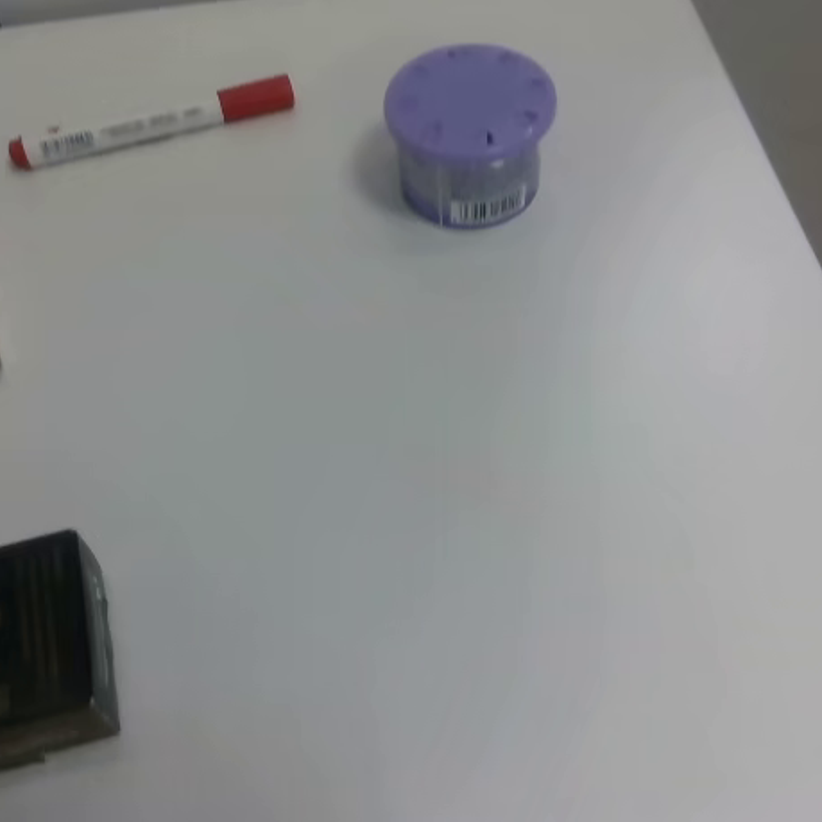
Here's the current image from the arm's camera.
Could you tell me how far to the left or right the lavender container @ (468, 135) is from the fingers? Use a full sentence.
Seen from the wrist camera, the lavender container @ (468, 135) is offset from the fingertips by 41 mm right.

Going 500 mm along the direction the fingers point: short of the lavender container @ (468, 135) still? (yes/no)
No

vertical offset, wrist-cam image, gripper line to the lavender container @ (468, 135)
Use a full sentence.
For the arm to point straight at the lavender container @ (468, 135), its up/down shift in the gripper's own frame is 5 mm up.

